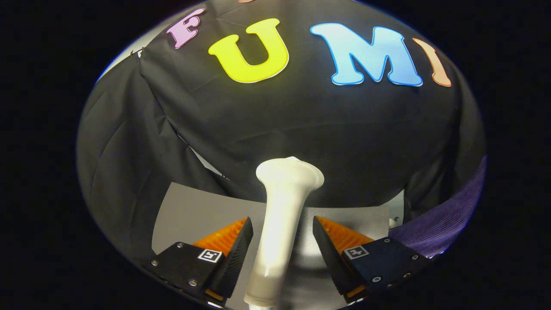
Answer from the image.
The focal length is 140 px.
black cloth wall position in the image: (301, 120)
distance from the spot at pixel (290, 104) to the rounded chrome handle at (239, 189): Can't see any rounded chrome handle
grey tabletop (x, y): (193, 215)
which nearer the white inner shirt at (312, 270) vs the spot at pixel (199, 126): Not found
